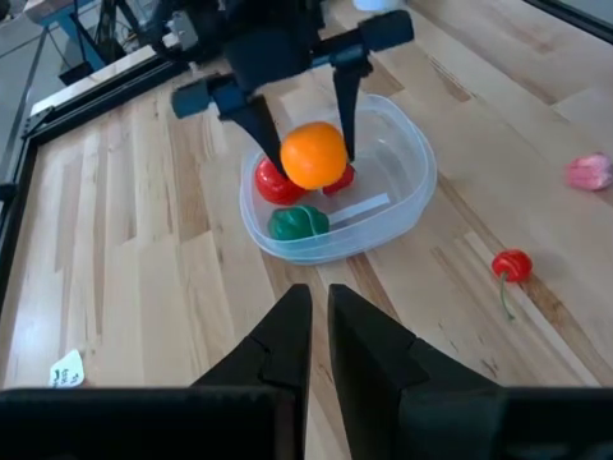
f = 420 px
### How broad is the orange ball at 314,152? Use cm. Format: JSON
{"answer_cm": 5.0}

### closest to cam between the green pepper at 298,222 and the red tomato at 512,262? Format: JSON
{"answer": "red tomato"}

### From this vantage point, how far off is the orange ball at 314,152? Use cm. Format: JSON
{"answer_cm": 31.2}

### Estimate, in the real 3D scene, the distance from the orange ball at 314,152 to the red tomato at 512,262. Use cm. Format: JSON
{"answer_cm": 16.2}

